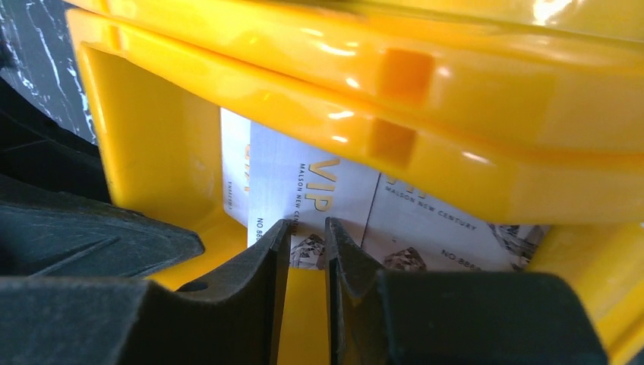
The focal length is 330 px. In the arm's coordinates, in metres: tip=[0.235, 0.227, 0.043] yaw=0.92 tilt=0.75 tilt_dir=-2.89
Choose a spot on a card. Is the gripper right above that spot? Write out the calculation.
Card: pixel (311, 186)
Where the gripper would land: (305, 224)
Gap right in the image ~ 0.003 m
Gap up in the image ~ 0.020 m
Image right, in the arm's axes = (cos(yaw), sin(yaw)) = (cos(0.92), sin(0.92)) = (0.606, 0.796)
Image up, in the arm's axes = (-sin(yaw), cos(yaw)) = (-0.796, 0.606)
Move = gap right * image right + gap up * image up = 0.003 * (0.606, 0.796) + 0.020 * (-0.796, 0.606) = (-0.014, 0.015) m
New position = tip + move = (0.235, 0.227) + (-0.014, 0.015) = (0.221, 0.242) m
Distance to move = sqrt((-0.014)**2 + 0.015**2) = 0.021 m
Lined up (within 0.02 m)? 0.021 >= 0.02, so no
